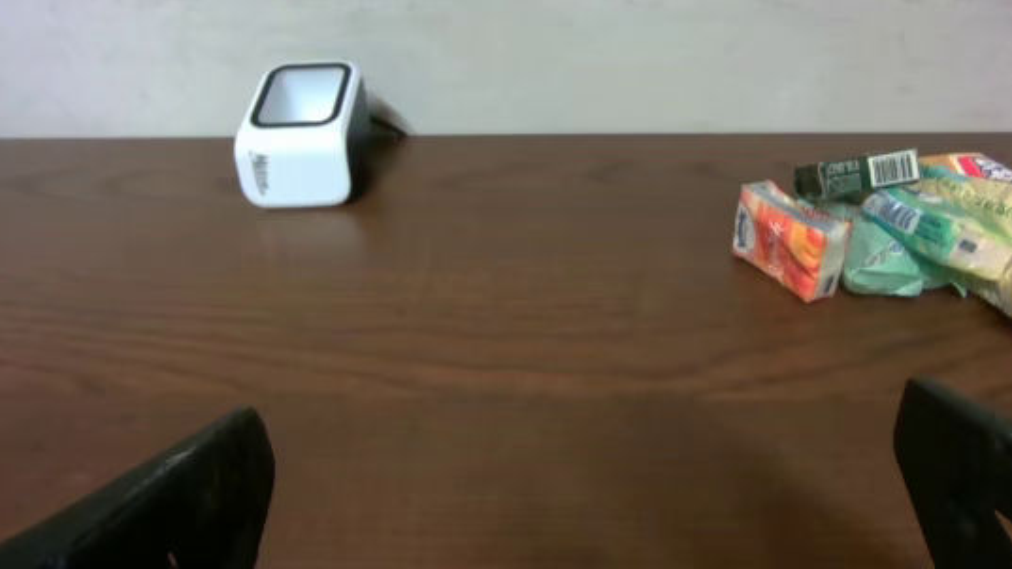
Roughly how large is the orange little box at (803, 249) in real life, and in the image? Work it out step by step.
Actual size ≈ 7.2 cm
Endpoints: (737, 214), (840, 269)
Size in the image = √((840 - 737)² + (269 - 214)²) = 117 px
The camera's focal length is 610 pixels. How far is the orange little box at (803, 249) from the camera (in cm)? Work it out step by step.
Depth = focal length × actual size / size in the image = 610 × 7.2 / 117 = 37.5 cm
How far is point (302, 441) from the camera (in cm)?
29.9
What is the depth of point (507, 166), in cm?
55.9
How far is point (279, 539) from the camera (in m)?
0.255
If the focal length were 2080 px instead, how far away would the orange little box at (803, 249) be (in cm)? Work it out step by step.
Depth = focal length × actual size / size in the image = 2080 × 7.2 / 117 = 128.0 cm
